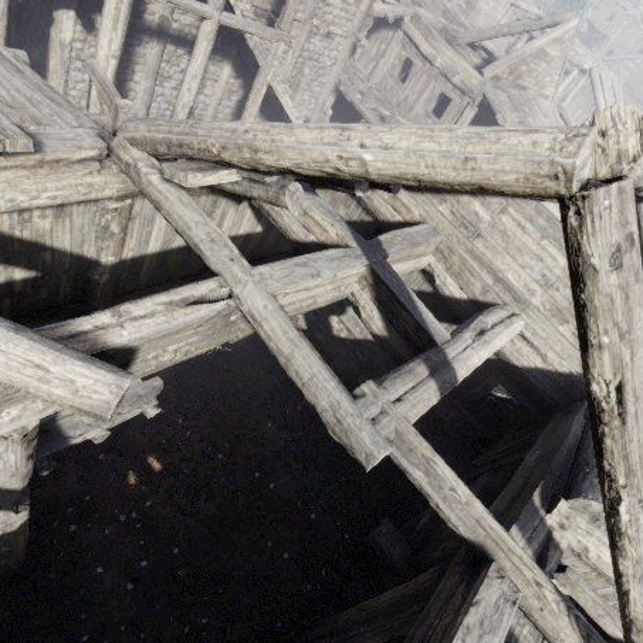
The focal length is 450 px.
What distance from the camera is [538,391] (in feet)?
26.1

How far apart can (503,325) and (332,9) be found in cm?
1483

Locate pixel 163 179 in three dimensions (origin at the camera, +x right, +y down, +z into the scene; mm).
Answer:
(-1825, -1617, 5541)

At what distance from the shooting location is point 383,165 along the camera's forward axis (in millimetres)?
3699

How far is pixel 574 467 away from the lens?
549 centimetres

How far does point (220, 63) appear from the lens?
16.2 m

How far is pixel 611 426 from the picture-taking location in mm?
3132

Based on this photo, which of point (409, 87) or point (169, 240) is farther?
point (409, 87)

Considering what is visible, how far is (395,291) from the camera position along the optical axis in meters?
6.44

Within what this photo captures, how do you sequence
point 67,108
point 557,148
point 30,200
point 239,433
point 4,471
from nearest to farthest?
1. point 557,148
2. point 4,471
3. point 30,200
4. point 67,108
5. point 239,433

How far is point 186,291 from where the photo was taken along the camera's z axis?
4629 mm

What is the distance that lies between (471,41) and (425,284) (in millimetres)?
17067

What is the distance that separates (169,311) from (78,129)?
2687 mm

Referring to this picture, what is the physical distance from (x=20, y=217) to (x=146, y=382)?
9.19 feet

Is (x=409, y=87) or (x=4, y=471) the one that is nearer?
(x=4, y=471)

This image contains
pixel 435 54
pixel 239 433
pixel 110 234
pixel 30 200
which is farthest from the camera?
pixel 435 54

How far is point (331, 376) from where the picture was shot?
476cm

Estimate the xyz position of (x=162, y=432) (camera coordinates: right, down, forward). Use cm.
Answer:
(-331, 236, 942)

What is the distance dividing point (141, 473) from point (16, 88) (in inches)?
251

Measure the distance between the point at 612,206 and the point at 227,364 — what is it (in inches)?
378

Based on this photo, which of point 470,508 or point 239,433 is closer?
point 470,508

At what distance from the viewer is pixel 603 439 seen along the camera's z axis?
3.20 meters

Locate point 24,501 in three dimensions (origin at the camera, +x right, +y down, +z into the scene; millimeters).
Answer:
(-3458, 2126, 5229)
